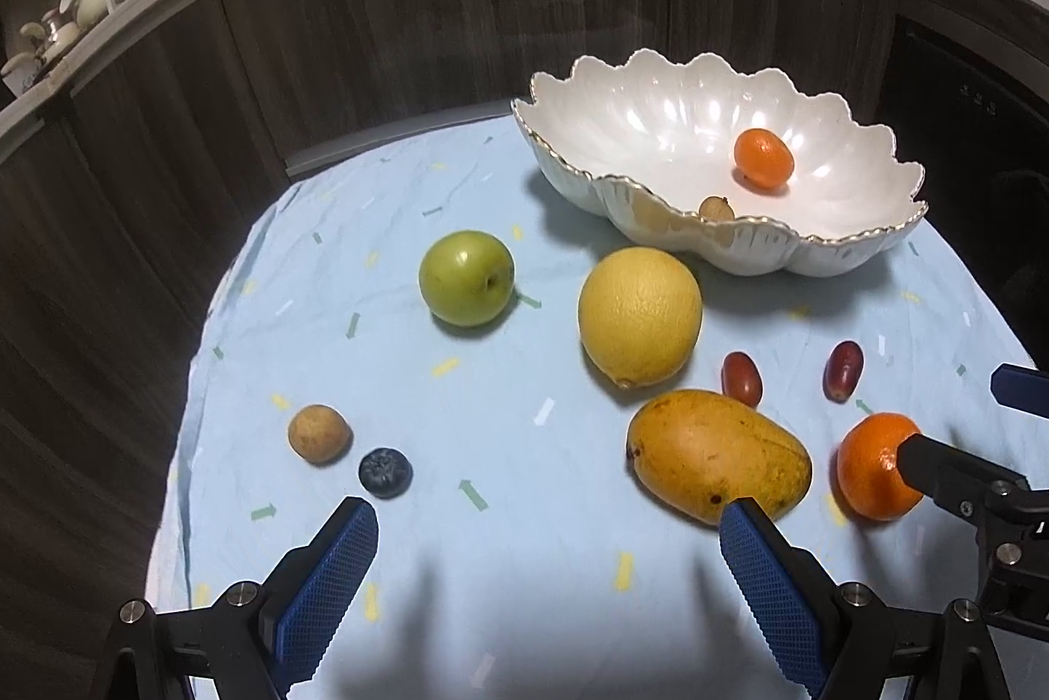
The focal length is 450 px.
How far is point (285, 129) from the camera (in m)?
0.50
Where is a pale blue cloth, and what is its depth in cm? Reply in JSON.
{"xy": [490, 649], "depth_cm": 14.0}
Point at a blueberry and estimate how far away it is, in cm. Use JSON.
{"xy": [386, 472], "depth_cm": 17.2}
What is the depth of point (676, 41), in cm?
48.4
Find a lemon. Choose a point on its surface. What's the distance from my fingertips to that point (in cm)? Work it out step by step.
Where the fingertips would meet: at (547, 495), depth ≈ 13.1 cm
Lemon: at (640, 302), depth ≈ 17.2 cm
Forward = object depth − fingertip depth = 17.2 − 13.1 = 4.1 cm
Right of the fingertips ≈ 3.7 cm
Down from the fingertips ≈ -6.5 cm
Total distance = √(forward² + right² + down²) = √(4.1² + 3.7² + (-6.5)²) = 8.5 cm
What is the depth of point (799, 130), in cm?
29.8
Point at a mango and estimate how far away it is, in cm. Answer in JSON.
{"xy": [700, 449], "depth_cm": 14.8}
